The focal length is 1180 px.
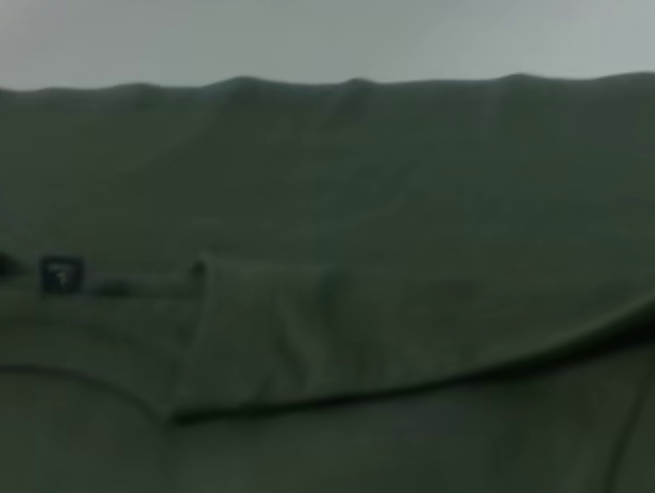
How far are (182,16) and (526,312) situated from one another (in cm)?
45.9

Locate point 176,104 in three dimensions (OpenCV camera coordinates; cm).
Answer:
(-8.2, -7.8, 64.7)

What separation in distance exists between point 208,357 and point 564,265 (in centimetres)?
12.9

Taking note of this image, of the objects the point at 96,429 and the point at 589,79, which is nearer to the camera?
the point at 96,429

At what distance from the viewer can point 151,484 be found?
36.2 centimetres

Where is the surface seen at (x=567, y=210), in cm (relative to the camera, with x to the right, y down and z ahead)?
(9.2, -1.4, 45.1)

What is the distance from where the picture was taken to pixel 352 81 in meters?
0.61

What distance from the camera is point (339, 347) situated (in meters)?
0.40

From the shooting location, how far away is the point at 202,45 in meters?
0.73

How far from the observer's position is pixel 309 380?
385 millimetres

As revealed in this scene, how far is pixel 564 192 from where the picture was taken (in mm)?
463

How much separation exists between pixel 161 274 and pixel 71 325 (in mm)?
42

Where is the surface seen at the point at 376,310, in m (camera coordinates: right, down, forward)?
(0.017, 0.022, 0.413)

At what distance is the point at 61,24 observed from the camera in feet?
2.75

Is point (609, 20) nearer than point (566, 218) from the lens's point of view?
No

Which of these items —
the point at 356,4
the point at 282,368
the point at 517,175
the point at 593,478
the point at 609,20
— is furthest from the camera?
the point at 356,4

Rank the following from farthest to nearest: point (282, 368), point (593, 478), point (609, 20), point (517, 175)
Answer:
point (609, 20) > point (517, 175) > point (282, 368) > point (593, 478)

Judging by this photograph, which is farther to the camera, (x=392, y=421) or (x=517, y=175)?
(x=517, y=175)

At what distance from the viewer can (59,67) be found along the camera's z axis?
756 millimetres

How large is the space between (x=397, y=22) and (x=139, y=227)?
0.764ft

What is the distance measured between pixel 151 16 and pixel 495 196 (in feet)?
1.32

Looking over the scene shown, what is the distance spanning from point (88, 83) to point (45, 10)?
0.19 m

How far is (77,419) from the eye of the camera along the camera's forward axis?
0.40 meters
